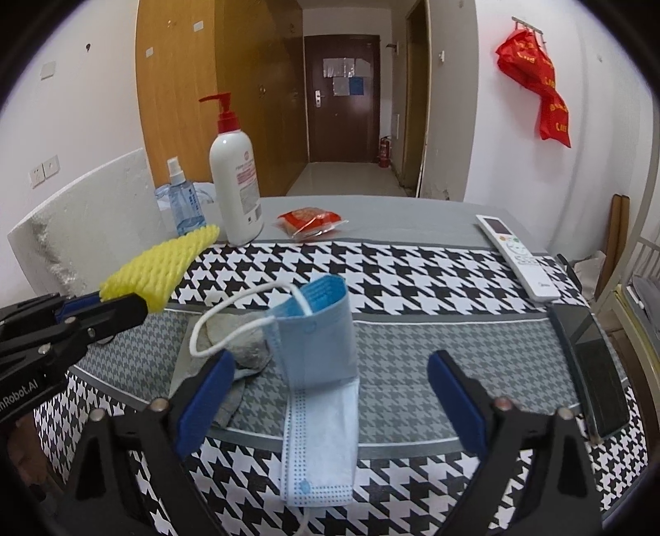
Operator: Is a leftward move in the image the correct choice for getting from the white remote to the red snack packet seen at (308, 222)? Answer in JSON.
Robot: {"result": "yes"}
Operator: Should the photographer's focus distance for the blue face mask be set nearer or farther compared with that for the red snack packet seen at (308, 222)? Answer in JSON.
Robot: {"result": "nearer"}
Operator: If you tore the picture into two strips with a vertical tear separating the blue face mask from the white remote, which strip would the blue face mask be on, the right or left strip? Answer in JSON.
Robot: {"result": "left"}
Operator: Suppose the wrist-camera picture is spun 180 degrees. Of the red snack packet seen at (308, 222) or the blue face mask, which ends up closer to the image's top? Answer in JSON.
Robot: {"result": "the blue face mask"}
